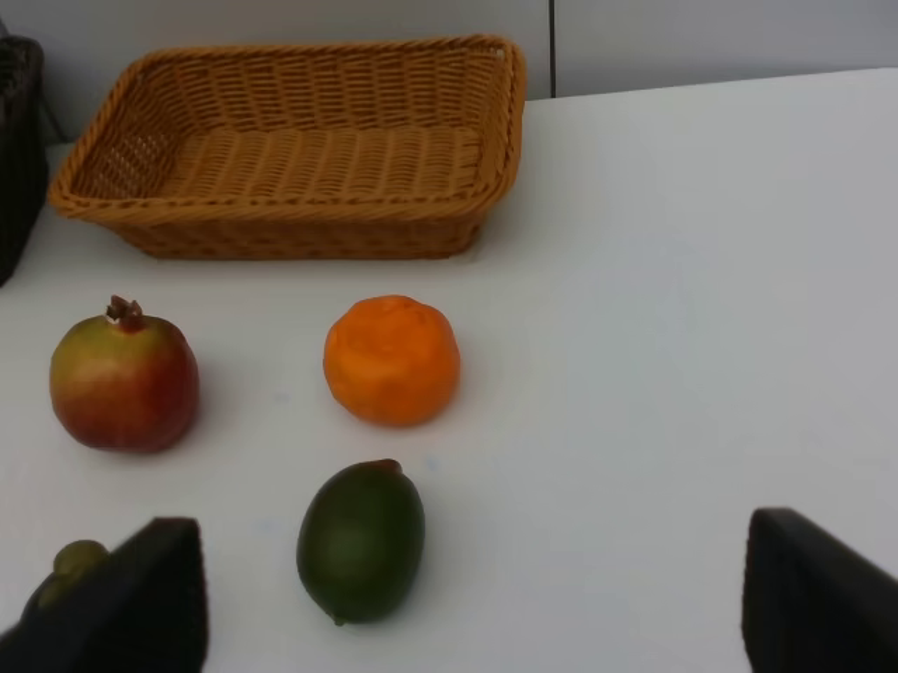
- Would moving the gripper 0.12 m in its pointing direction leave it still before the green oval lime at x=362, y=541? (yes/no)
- Yes.
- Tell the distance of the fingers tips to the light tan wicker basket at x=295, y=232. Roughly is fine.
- Approximately 43 cm.
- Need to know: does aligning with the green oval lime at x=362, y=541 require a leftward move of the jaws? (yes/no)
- Yes.
